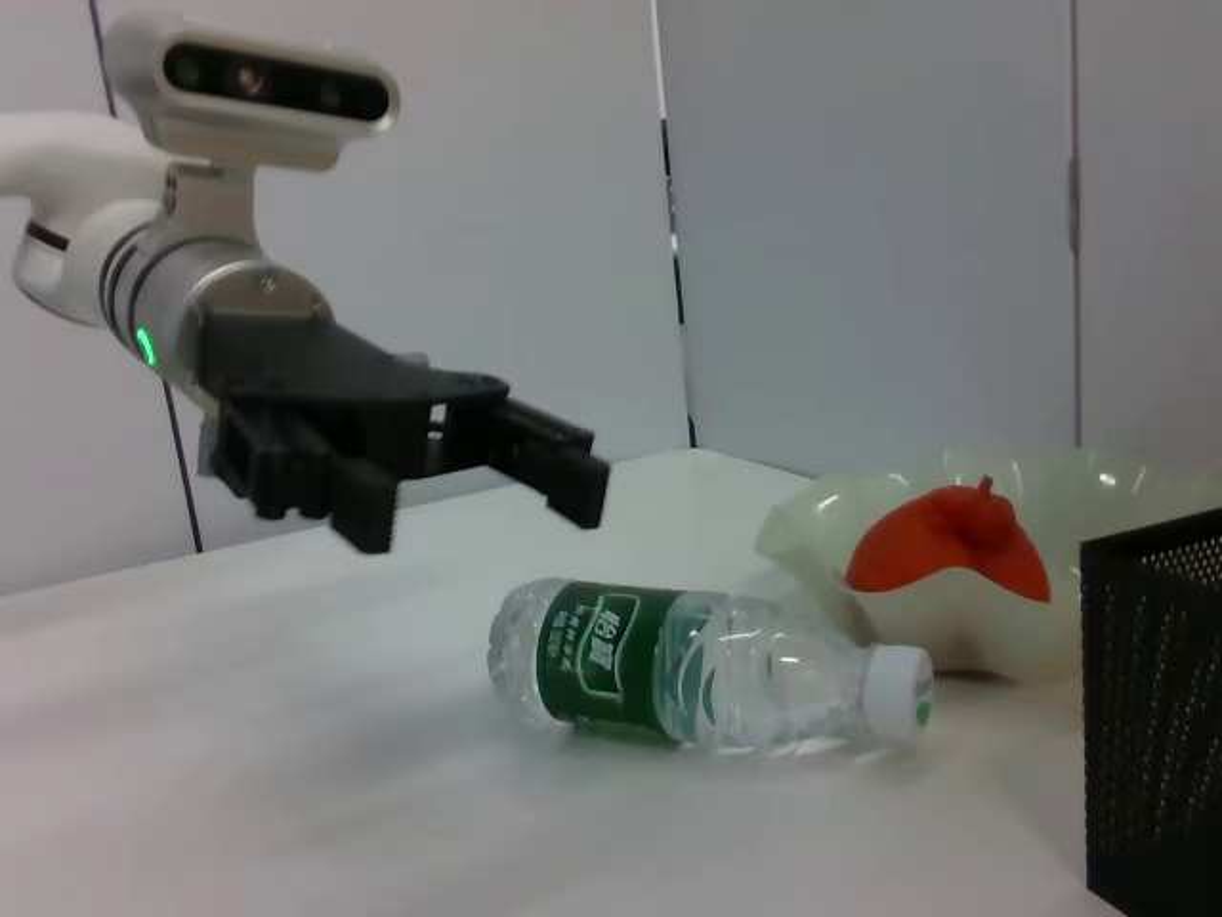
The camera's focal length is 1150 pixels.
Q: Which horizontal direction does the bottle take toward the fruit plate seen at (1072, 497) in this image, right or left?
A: right
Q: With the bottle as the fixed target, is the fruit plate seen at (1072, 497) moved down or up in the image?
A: down
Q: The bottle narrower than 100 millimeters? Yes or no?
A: yes
